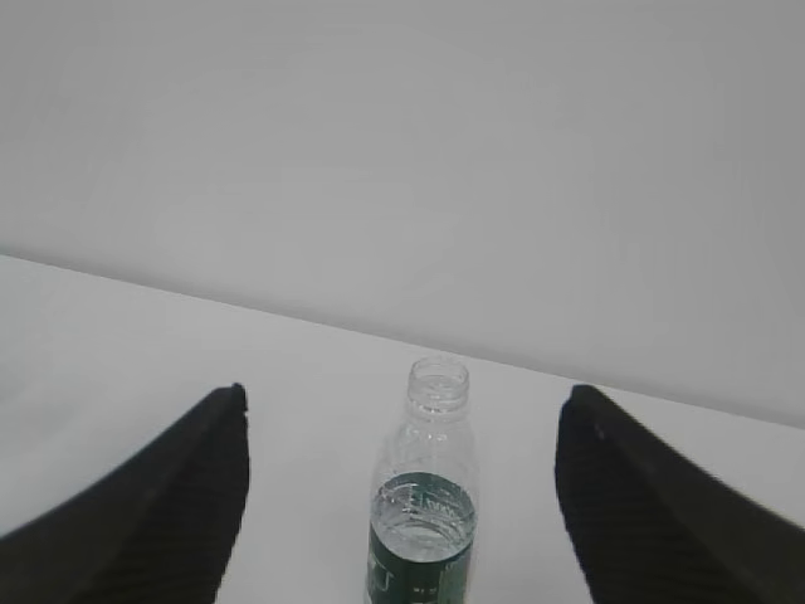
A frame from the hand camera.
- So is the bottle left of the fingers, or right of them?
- Right.
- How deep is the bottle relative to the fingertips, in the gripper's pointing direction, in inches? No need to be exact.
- 5 in.
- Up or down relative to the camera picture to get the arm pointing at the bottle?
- Down.
